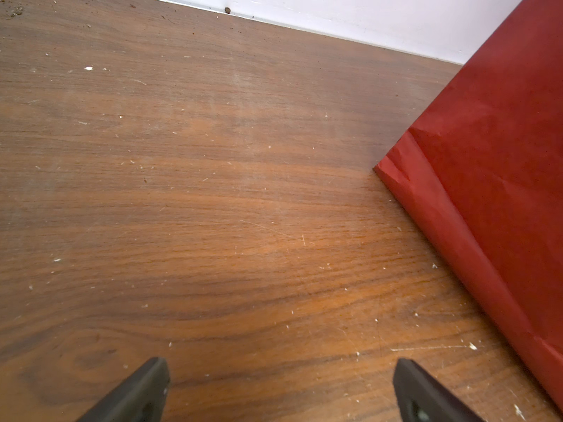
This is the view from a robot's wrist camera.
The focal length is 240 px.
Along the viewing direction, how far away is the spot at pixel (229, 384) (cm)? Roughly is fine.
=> 13cm
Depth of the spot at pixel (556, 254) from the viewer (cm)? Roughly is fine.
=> 14cm
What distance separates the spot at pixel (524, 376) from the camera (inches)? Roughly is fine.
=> 7in
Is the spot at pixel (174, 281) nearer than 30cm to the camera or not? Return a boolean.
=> True
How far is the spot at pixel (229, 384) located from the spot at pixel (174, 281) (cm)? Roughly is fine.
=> 7cm
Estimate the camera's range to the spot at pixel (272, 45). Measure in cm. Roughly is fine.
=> 31cm
